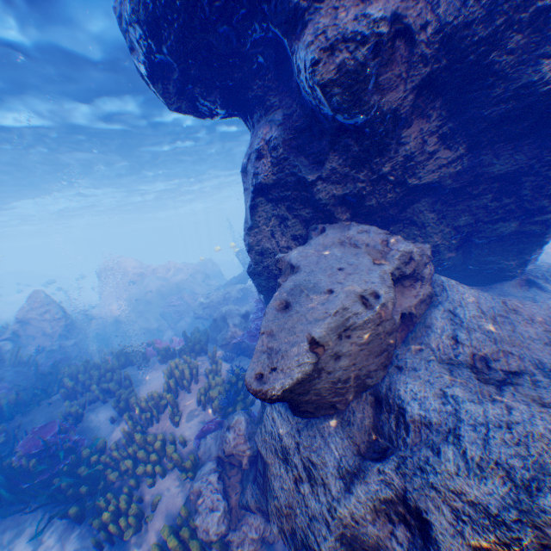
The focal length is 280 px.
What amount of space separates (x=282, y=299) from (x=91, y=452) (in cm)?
621

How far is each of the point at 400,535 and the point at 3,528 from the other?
25.2ft

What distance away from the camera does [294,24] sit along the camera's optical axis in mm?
3793

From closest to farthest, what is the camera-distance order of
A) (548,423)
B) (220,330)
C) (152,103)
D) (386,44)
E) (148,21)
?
(548,423) → (386,44) → (148,21) → (220,330) → (152,103)

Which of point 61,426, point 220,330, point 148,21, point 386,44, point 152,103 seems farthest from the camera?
point 152,103

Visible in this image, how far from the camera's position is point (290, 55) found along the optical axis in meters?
4.06

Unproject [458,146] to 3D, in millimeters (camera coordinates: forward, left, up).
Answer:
(4453, -2957, 2080)

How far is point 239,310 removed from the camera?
1137 centimetres

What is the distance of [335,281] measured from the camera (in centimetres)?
409

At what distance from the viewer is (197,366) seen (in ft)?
29.1

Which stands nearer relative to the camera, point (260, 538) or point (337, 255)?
point (337, 255)

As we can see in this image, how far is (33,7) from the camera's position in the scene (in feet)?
24.6

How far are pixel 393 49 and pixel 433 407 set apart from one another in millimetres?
4374

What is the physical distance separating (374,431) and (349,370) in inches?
34.5

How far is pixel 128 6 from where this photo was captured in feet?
13.1

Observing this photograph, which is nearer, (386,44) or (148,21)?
(386,44)

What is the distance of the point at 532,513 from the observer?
237cm

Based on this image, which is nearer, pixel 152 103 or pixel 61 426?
pixel 61 426

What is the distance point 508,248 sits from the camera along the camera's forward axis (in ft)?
19.3

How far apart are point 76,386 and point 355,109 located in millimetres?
10775

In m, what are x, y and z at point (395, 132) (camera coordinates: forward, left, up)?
(4.18, -1.82, 2.17)

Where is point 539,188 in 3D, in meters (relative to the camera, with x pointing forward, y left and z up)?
(4.52, -4.33, 1.43)

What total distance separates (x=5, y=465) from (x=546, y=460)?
9.90m
